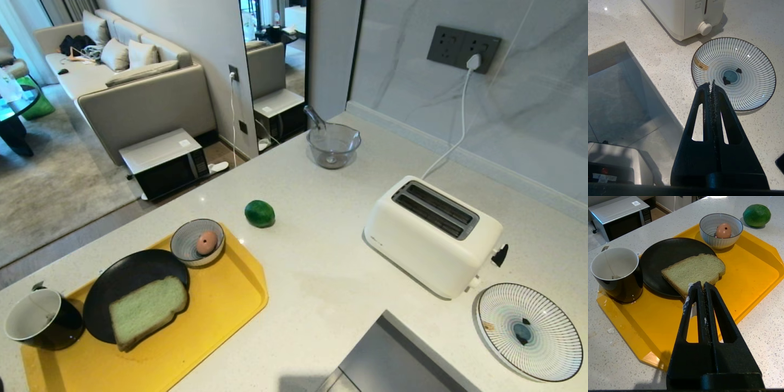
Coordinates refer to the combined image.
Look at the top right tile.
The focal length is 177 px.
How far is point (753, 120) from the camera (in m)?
0.362
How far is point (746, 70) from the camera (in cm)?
40.1
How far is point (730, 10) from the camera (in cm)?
49.5
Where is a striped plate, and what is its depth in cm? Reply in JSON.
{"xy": [754, 89], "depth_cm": 38.1}
